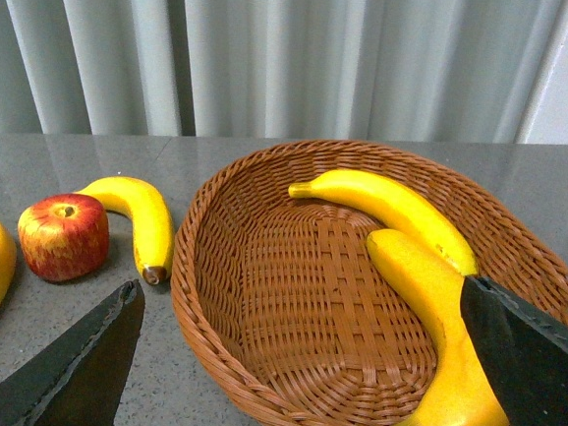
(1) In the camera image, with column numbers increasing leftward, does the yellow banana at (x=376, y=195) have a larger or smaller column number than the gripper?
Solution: smaller
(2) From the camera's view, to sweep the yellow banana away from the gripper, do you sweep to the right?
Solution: yes
